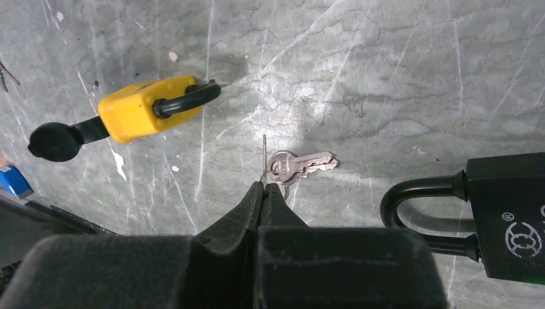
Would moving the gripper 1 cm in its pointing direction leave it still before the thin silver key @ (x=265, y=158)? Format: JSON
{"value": true}

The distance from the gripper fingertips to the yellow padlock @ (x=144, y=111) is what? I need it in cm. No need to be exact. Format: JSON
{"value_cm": 7}

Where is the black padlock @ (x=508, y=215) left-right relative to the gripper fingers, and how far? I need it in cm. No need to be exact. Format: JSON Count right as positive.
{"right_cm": 9}

